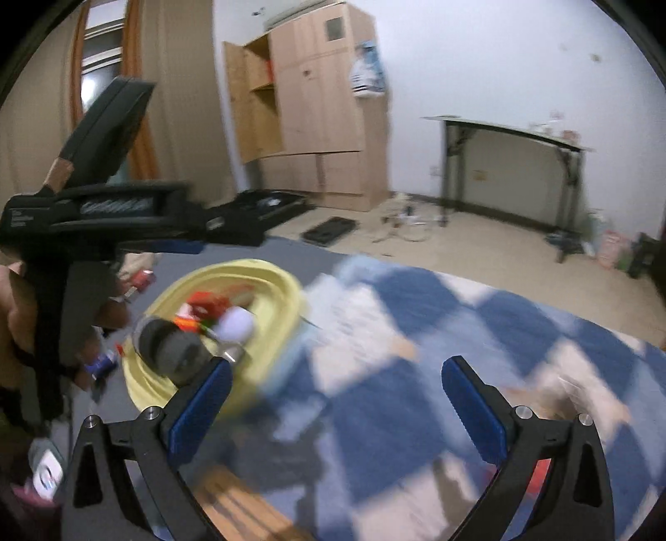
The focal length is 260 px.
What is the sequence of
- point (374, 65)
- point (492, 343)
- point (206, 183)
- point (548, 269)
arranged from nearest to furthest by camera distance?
point (492, 343)
point (548, 269)
point (374, 65)
point (206, 183)

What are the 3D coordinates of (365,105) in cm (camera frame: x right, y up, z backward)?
(27.4, 131.9, -159.1)

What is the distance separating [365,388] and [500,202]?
6.706 feet

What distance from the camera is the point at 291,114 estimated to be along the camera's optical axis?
183.2 centimetres

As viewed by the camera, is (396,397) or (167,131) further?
(167,131)

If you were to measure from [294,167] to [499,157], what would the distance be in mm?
1686

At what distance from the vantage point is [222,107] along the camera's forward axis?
72.36 inches

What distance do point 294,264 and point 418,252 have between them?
43.69 inches

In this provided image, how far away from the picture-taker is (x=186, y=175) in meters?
1.818

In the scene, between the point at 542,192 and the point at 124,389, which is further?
the point at 542,192

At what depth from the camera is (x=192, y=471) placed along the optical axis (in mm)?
204

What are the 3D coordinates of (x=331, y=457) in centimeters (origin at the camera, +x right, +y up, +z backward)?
(0.3, -17.0, -21.7)

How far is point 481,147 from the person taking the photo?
4.982ft

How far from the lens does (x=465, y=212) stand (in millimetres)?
1820

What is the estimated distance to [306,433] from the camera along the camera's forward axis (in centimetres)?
24.4

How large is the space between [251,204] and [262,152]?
0.704m

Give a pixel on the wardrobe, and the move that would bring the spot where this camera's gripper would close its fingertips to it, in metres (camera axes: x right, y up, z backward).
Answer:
(325, 117), offset (-0.025, 1.305, -1.574)

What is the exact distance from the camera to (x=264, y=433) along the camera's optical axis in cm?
24.8
